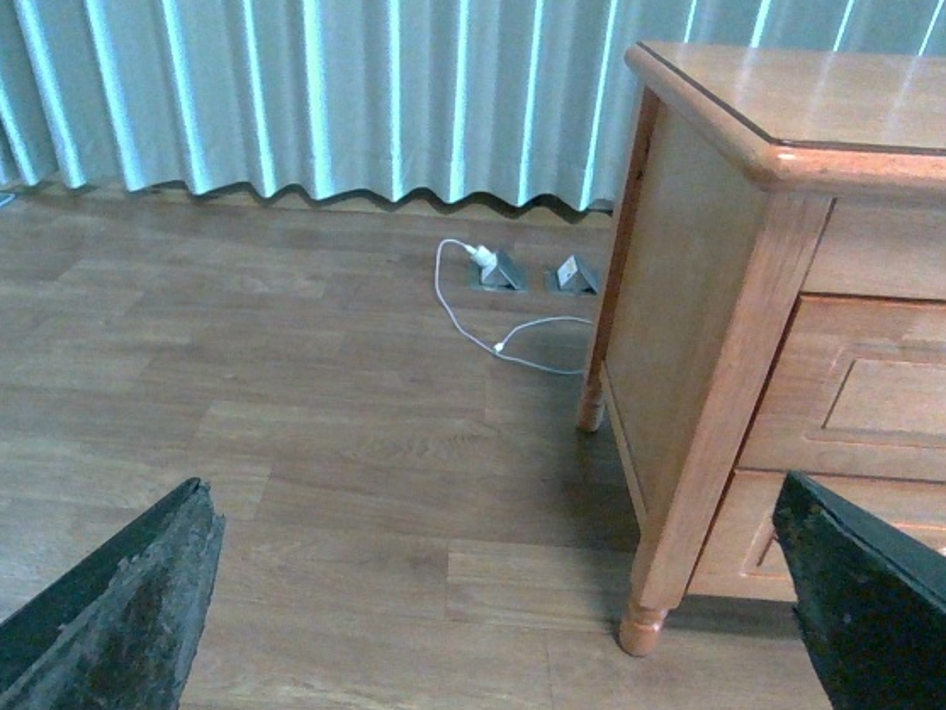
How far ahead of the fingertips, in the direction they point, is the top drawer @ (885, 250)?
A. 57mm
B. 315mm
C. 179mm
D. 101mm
B
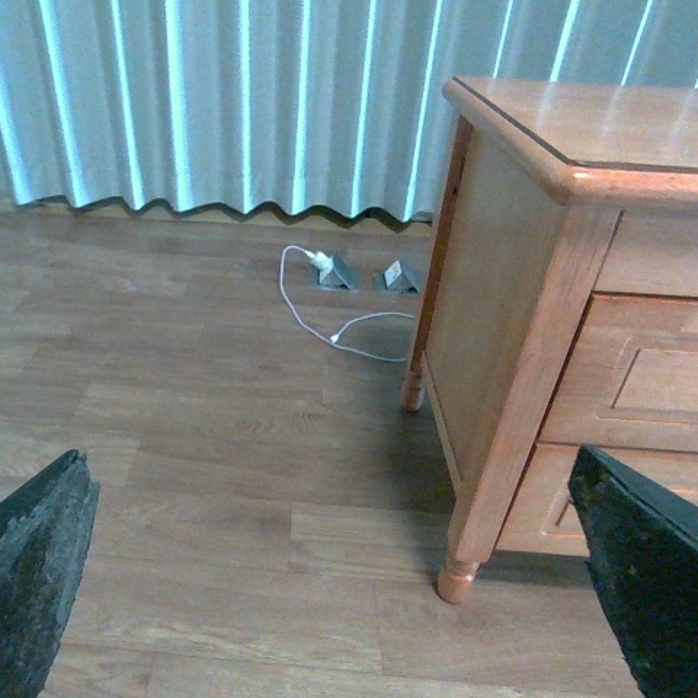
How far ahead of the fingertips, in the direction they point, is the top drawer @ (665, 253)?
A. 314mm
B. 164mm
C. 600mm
A
